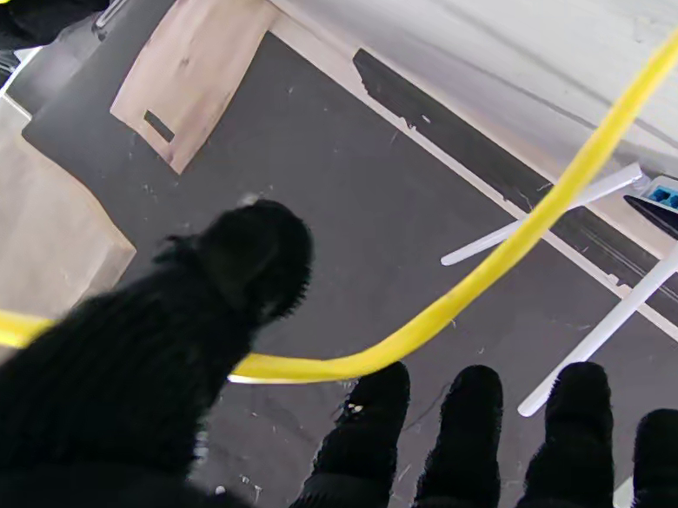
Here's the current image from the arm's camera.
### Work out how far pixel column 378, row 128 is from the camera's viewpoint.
68.3 cm

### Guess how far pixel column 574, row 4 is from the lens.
21.7 cm

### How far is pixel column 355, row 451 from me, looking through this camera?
12.0 cm

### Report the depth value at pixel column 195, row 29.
85.2 cm

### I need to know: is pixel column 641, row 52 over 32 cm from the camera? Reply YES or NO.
NO

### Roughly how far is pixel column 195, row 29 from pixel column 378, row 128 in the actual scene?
39.4 cm

